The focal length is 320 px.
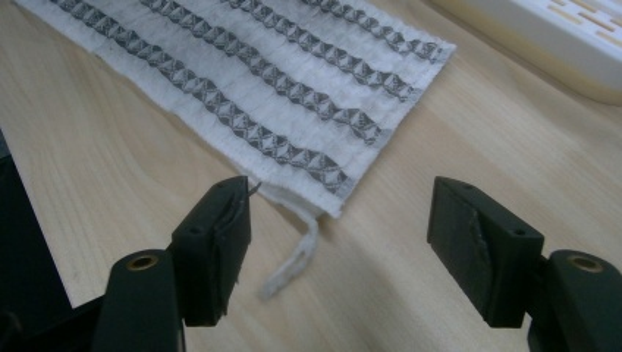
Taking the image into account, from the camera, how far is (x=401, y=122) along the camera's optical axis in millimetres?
168

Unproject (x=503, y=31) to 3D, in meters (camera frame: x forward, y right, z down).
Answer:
(0.190, 0.117, -0.088)

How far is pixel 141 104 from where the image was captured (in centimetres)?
17.1

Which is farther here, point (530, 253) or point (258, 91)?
point (258, 91)

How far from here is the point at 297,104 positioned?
16.5 centimetres

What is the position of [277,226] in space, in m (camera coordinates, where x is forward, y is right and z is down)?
(0.142, -0.014, 0.022)

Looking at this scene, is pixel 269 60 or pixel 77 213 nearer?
pixel 77 213

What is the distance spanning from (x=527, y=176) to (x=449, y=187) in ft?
0.309

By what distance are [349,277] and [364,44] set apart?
132 mm

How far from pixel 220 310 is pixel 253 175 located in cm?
8.2

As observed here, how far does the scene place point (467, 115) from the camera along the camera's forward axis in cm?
17.2

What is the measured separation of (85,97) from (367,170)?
0.512ft

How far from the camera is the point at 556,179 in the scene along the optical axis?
15.5 cm

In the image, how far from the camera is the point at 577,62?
0.558 ft

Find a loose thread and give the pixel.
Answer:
(294, 260)

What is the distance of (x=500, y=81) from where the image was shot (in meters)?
0.183

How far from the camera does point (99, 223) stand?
5.57 inches

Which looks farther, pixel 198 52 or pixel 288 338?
pixel 198 52
